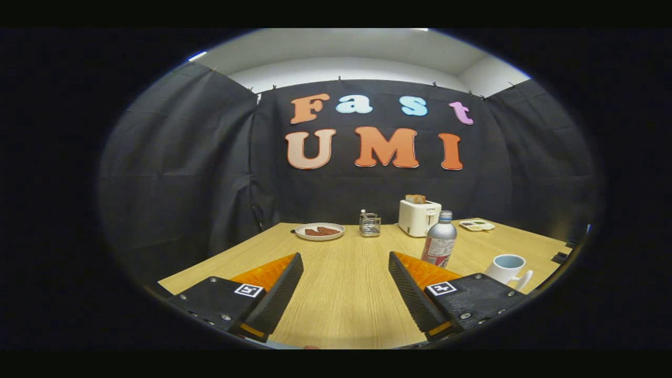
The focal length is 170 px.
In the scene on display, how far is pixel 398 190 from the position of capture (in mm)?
793

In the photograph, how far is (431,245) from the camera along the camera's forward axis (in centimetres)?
28.5

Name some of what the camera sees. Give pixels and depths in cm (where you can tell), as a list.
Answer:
- small wire rack (369, 224)
- white cup (507, 269)
- white plate (319, 238): 57.9 cm
- white toaster (418, 217): 54.1 cm
- wooden table (344, 294)
- silver bottle (440, 239): 27.4 cm

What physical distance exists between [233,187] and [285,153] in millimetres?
351

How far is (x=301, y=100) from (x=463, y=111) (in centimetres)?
97.5

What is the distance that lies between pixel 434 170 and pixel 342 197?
496 mm

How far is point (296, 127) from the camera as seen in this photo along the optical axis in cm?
84.0

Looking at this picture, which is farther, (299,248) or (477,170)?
(477,170)

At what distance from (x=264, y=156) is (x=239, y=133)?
0.748 feet

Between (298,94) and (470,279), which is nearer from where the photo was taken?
(470,279)

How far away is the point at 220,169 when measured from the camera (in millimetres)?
707

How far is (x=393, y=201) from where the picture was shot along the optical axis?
80.0cm

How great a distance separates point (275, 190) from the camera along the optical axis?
88.4 cm

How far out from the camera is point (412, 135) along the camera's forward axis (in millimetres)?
761

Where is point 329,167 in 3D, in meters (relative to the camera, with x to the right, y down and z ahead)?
(-0.048, -0.158, 0.831)

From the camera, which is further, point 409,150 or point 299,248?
point 409,150

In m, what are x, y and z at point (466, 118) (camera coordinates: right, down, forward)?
(0.754, -0.523, 0.707)

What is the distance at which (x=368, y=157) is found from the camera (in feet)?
2.627
